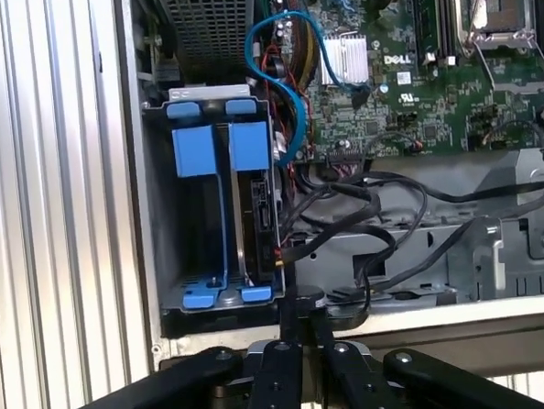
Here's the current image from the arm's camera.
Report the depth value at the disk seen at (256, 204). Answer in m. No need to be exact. Roughly 0.21m.
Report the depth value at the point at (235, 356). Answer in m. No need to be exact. Roughly 0.10m.
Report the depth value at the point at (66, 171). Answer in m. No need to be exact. Roughly 0.34m.
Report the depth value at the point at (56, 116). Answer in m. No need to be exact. Roughly 0.34m.
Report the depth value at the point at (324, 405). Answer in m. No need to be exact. Roughly 0.10m.
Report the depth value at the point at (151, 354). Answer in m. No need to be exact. Roughly 0.19m.
